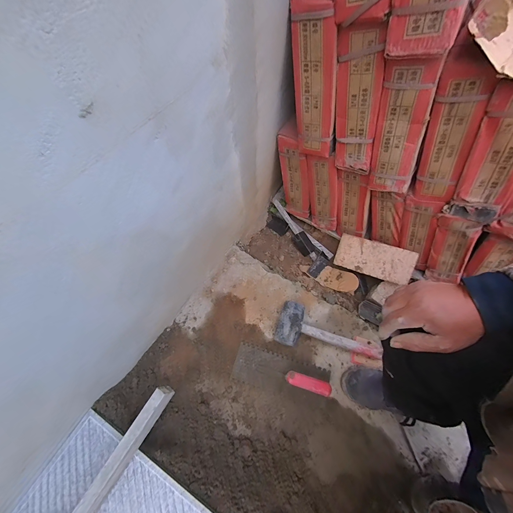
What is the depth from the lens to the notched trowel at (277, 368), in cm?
68.8
